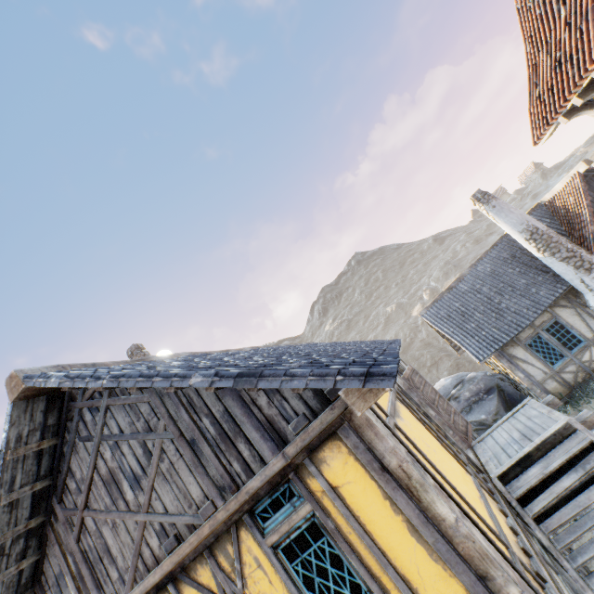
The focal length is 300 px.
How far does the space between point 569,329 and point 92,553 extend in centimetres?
1571

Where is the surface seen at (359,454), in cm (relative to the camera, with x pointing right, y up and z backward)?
(67, -169, -319)

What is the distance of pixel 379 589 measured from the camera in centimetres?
298

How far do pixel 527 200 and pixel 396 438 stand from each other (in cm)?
8235

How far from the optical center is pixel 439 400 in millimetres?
8062

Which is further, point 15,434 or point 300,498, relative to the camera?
point 15,434

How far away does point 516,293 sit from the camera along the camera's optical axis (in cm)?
1278

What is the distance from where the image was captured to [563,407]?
446 inches

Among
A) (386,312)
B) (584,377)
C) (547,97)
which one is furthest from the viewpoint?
(386,312)

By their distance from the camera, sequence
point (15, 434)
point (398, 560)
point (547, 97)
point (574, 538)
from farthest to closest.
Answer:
point (547, 97), point (574, 538), point (15, 434), point (398, 560)

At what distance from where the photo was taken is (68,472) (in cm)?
421

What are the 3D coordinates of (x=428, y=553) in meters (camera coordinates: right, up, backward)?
(1.29, -2.52, -2.91)

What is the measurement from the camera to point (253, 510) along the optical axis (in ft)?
11.6

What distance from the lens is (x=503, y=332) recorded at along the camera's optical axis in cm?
1222

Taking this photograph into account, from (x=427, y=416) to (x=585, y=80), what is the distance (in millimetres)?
6470

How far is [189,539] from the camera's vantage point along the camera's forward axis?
343 cm

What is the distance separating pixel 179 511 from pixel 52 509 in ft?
7.24

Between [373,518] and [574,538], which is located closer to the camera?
[373,518]

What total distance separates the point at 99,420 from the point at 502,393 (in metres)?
15.8

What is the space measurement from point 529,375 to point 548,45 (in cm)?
1107

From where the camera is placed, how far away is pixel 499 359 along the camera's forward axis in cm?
1240

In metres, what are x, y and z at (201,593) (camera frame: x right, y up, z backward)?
(-1.16, -3.62, -3.63)

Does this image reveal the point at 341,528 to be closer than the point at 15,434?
Yes
